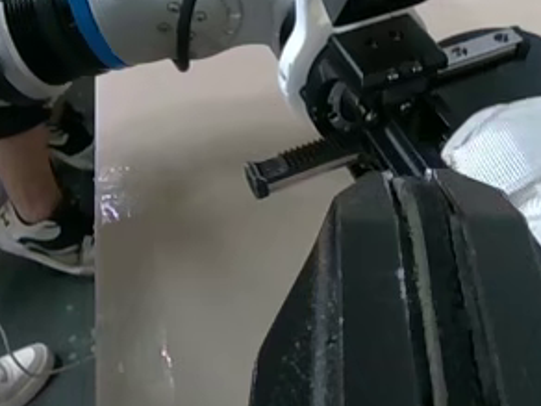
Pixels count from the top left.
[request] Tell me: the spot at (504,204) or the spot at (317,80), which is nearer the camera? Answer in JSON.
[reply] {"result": "spot at (504,204)"}
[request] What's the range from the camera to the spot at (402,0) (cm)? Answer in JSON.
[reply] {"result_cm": 23.0}
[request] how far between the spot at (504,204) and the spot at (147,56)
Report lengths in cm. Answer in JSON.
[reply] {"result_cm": 29.5}
